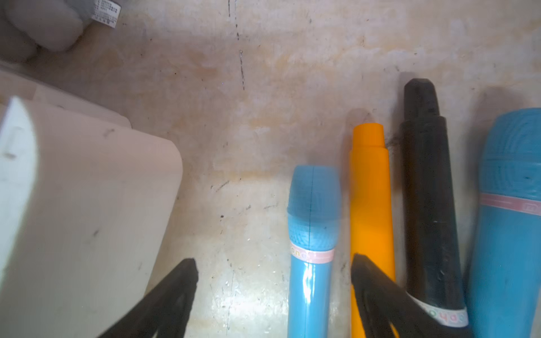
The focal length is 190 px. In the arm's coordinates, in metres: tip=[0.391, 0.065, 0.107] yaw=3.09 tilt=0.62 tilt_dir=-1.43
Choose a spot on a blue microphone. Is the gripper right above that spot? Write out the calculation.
Blue microphone: pixel (311, 234)
Where the gripper would land: (285, 237)
Gap right in the image ≈ 0.024 m
Gap up in the image ≈ 0.009 m
Image right, in the arm's axes = (cos(yaw), sin(yaw)) = (cos(3.09), sin(3.09)) = (-0.999, 0.052)
Image up, in the arm's axes = (-sin(yaw), cos(yaw)) = (-0.052, -0.999)
Move = gap right · image right + gap up · image up = 0.024 · (-0.999, 0.052) + 0.009 · (-0.052, -0.999) = (-0.024, -0.008) m
New position = tip + move = (0.391, 0.065) + (-0.024, -0.008) = (0.367, 0.057) m
Length of the move = √((-0.024)² + (-0.008)²) = 0.025 m
Lined up (within 0.02 m)? 0.025 ≥ 0.02, so no
